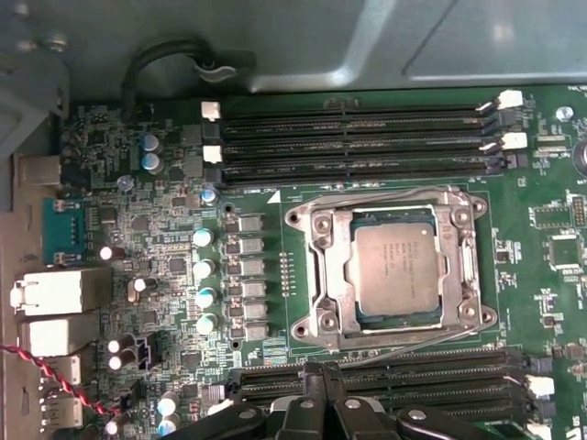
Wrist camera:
proximity winner the spot at (x=186, y=256) vs the spot at (x=71, y=313) = spot at (x=71, y=313)
the spot at (x=364, y=64) / the spot at (x=461, y=281) distance (millimeters) = 114
the spot at (x=339, y=127) camera depth (millimeters) = 182
depth to the spot at (x=453, y=326) (millimeters) = 177
measured depth of the spot at (x=364, y=64) (millimeters) = 165
the spot at (x=461, y=281) depth estimate (millimeters) = 177
the spot at (x=186, y=256) ↔ the spot at (x=71, y=313) distance (millimeters) = 53
